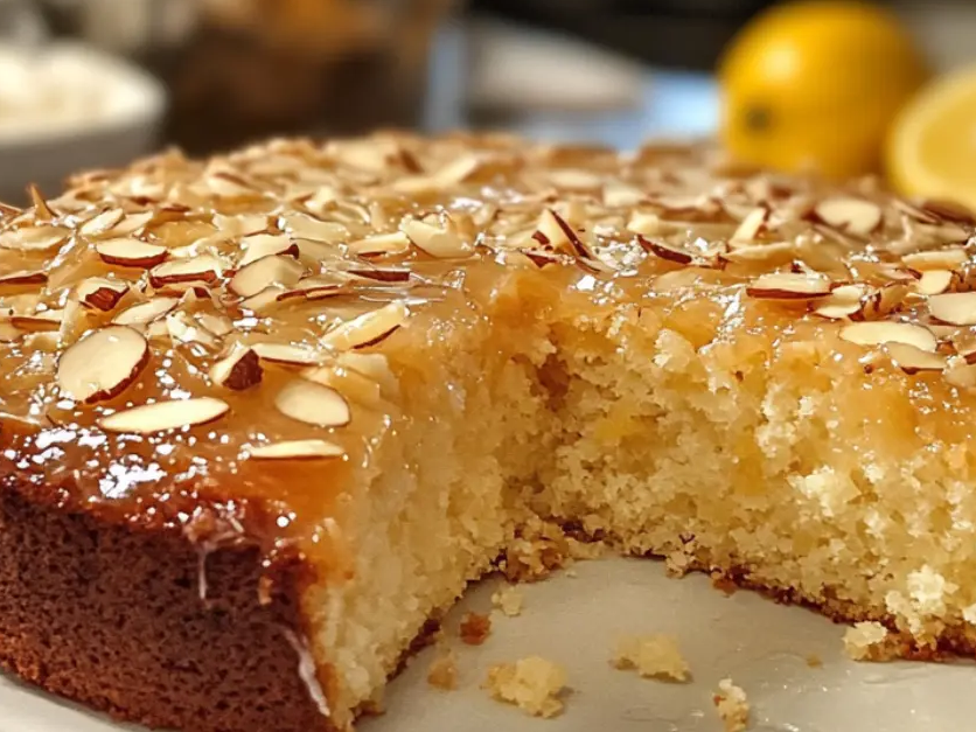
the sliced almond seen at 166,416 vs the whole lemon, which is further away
whole lemon
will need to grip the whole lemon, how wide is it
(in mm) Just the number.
65
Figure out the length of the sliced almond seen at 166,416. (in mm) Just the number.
24
